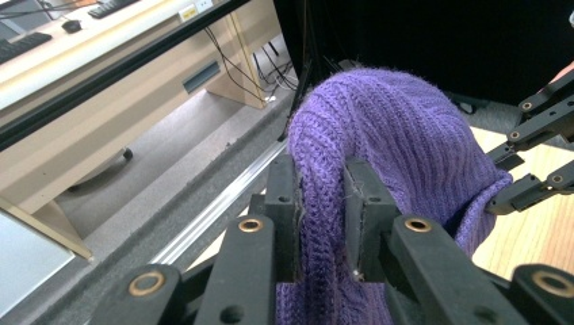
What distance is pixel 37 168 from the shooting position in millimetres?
1030

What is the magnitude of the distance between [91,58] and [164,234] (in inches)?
28.88

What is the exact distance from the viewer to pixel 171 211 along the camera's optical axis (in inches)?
52.91

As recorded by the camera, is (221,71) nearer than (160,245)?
No

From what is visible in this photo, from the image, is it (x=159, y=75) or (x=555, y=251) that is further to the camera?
(x=159, y=75)

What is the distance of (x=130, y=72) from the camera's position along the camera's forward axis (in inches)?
32.99

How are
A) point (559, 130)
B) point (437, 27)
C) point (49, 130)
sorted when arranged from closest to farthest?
point (559, 130), point (49, 130), point (437, 27)

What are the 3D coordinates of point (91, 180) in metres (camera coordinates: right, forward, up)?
(-1.097, 1.633, -0.101)

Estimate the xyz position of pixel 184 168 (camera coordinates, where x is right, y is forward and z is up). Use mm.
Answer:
(-532, 1523, -30)

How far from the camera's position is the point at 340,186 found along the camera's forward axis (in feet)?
0.318

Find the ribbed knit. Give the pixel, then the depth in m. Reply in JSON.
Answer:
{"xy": [322, 224], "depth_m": 0.092}

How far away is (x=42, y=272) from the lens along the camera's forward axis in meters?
1.153

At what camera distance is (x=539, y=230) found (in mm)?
370

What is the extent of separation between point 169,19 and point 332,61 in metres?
0.745

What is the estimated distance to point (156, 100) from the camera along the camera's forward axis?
126.4 centimetres

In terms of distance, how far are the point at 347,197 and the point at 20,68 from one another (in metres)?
1.267

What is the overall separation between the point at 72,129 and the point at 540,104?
129.6 centimetres

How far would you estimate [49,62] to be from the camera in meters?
0.952
